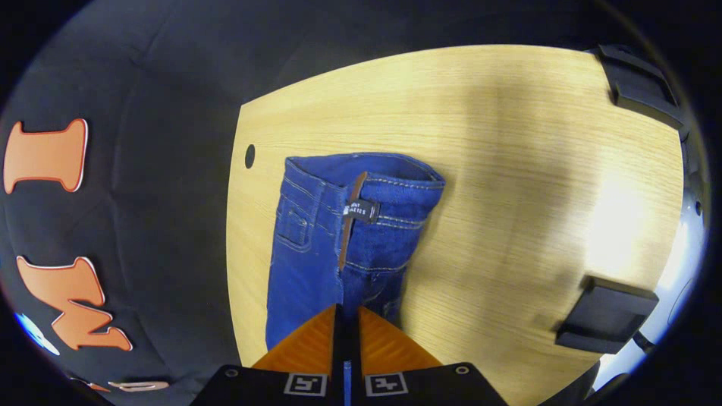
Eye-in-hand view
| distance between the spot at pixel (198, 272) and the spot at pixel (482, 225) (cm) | 66 |
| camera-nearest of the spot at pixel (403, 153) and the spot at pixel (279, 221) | spot at pixel (403, 153) |
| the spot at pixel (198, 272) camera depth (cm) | 52 |
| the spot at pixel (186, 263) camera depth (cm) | 48 |
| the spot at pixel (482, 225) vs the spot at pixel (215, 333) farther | spot at pixel (215, 333) |
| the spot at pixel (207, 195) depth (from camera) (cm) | 52 |
